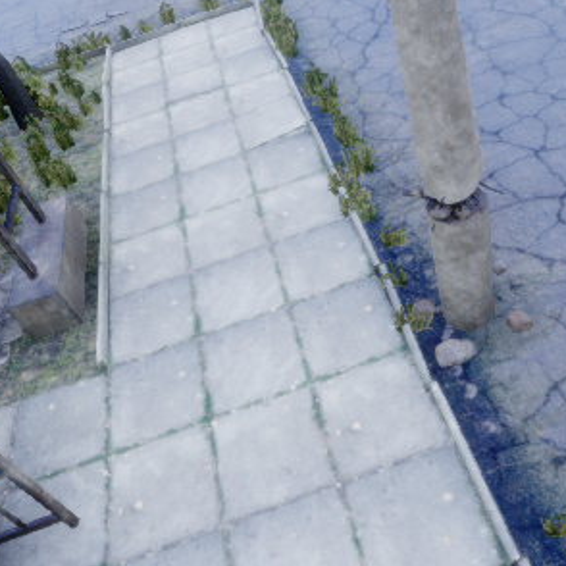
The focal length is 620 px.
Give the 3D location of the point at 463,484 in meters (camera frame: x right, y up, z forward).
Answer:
(1.43, -1.55, 5.00)

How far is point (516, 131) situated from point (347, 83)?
2.86 metres

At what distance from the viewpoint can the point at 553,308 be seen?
575cm

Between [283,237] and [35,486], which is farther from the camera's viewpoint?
[283,237]

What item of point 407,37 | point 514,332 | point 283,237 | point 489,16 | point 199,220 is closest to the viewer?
point 407,37

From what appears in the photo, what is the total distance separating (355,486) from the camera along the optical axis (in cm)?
523

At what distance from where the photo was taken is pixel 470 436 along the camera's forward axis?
522cm

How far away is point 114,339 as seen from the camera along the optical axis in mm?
7000

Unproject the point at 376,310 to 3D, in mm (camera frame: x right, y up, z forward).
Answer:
(962, -248, 6286)

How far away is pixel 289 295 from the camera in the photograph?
6.73 metres

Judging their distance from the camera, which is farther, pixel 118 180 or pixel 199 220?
pixel 118 180

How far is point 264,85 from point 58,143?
3422mm

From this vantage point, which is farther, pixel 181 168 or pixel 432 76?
pixel 181 168

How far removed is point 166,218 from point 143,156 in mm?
1655

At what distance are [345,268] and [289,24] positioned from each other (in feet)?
20.2

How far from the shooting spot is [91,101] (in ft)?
35.4

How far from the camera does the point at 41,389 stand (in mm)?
6815

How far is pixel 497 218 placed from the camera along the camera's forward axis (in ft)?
21.8

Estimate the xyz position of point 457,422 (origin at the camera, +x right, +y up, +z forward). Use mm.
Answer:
(1451, -1118, 5190)

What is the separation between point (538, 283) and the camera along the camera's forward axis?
596 centimetres

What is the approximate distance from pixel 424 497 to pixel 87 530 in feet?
9.44

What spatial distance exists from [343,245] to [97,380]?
3.00 meters

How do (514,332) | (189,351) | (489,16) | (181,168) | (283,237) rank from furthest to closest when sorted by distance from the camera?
(489,16)
(181,168)
(283,237)
(189,351)
(514,332)
